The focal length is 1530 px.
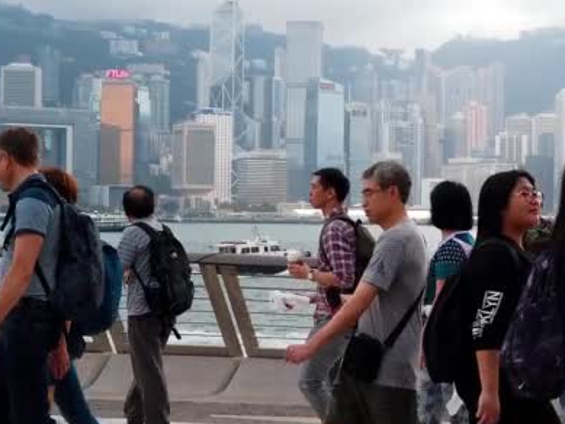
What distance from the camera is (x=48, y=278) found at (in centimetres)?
544

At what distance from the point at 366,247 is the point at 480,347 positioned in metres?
2.18

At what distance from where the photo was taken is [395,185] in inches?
226

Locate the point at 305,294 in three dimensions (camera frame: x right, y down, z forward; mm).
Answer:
(104, 366, 6819)

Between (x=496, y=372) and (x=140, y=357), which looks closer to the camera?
(x=496, y=372)

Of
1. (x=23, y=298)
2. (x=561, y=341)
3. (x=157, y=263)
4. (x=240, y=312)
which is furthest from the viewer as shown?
(x=240, y=312)

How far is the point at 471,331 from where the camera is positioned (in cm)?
463

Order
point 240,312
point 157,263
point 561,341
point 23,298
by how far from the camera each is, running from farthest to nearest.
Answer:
point 240,312 → point 157,263 → point 23,298 → point 561,341

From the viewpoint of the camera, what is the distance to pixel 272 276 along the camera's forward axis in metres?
10.5

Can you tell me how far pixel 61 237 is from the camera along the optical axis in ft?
17.9

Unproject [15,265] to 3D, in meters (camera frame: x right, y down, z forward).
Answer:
(-0.92, 0.18, 5.26)

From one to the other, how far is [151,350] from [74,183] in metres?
1.53

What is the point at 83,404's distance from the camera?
19.7 ft

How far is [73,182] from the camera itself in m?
6.60

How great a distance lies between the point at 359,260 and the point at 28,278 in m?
1.82

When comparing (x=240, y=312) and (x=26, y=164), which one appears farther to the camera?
(x=240, y=312)

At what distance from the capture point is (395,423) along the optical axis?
5462 mm

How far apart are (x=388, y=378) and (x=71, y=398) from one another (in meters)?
1.30

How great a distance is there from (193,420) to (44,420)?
3.63m

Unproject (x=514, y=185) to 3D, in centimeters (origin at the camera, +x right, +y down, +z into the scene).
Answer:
(73, -8, 479)

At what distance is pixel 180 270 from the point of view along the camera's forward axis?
309 inches

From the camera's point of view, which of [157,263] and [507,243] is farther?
[157,263]

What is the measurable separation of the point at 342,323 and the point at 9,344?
118 cm
